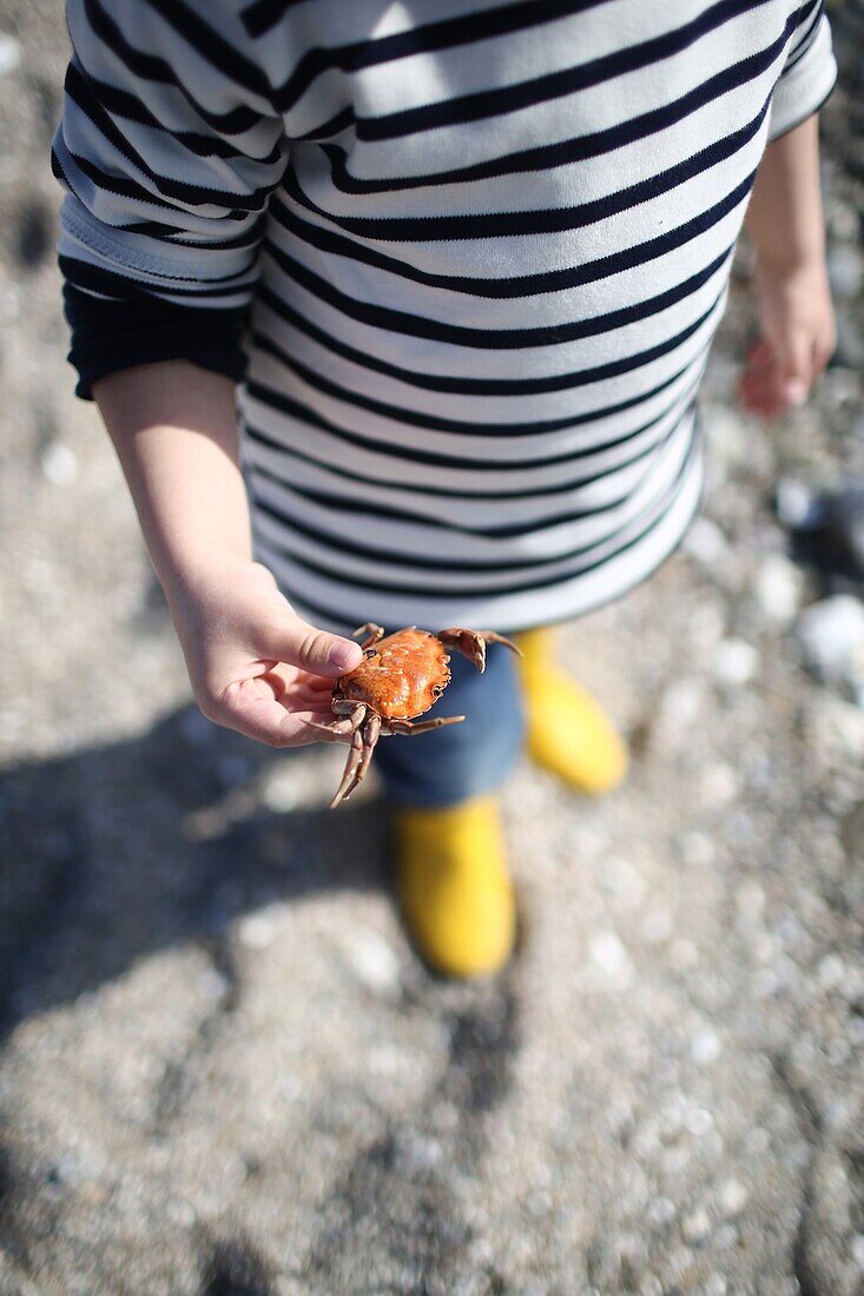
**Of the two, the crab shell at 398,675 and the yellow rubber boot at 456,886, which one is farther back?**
yellow rubber boot

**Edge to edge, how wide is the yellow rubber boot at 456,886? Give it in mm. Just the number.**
82

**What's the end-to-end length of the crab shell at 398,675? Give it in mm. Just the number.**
53

